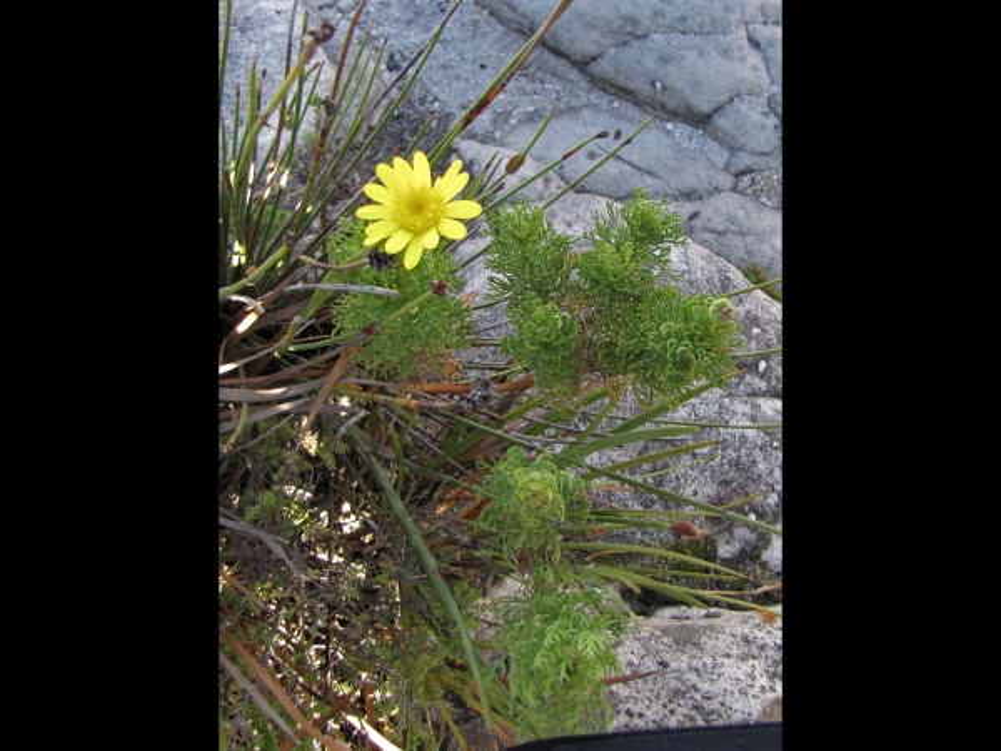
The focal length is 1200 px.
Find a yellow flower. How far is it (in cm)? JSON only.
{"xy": [416, 207], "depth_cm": 47.4}
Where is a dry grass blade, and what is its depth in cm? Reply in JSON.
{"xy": [327, 388], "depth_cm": 53.0}
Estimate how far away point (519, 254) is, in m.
0.52
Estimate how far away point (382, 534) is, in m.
0.60
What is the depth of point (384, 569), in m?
0.61
